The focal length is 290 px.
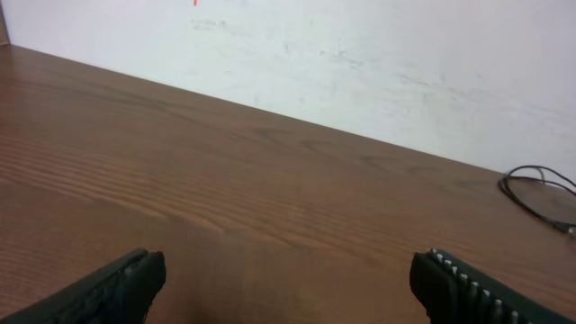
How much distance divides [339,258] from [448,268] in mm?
252

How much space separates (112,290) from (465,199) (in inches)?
22.27

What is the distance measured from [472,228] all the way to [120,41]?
0.696 metres

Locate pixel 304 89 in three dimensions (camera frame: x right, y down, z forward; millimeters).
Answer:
(29, -146, 585)

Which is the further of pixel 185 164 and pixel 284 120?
pixel 284 120

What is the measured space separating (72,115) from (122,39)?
20.9cm

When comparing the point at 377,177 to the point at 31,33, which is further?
the point at 31,33

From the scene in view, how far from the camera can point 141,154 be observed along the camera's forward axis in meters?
0.389

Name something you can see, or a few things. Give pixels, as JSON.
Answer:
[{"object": "cables", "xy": [540, 193]}]

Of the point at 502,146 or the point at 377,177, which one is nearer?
the point at 377,177

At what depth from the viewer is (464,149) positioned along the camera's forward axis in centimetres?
63.8

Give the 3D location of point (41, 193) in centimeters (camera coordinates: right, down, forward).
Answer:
(-25.4, 3.1, 29.6)

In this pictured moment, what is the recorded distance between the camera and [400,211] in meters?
0.433

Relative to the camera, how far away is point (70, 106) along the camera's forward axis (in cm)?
44.2

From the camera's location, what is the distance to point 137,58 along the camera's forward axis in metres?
0.568

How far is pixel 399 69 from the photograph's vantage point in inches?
21.95

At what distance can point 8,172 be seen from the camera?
1.008 ft

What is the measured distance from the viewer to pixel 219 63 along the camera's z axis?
0.565m
